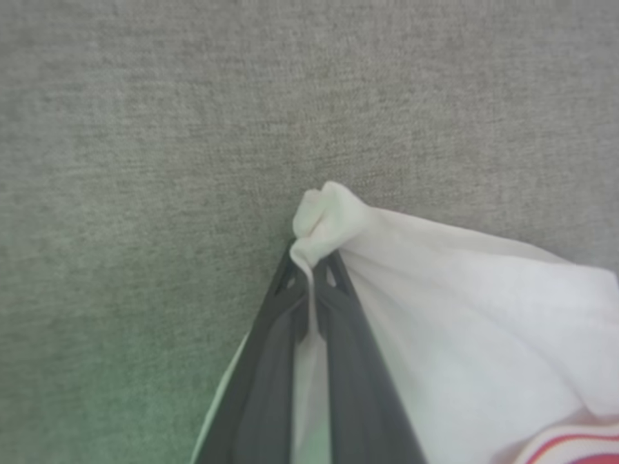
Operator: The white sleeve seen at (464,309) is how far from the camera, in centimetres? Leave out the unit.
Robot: 10
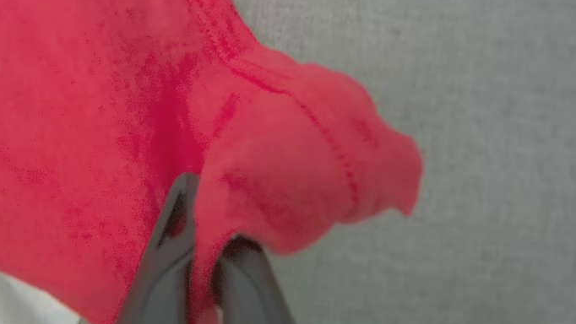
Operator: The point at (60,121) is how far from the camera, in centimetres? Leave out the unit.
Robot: 15
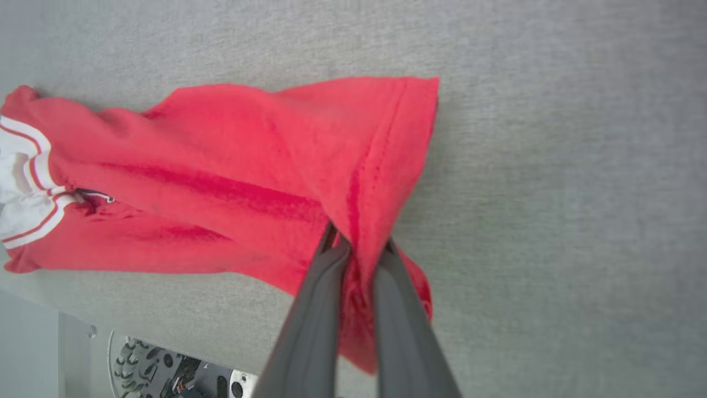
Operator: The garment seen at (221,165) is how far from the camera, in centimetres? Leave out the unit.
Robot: 17
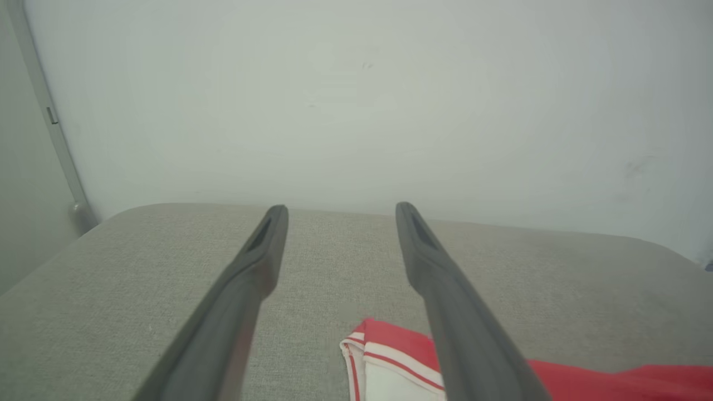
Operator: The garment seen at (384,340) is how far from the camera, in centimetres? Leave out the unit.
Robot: 26
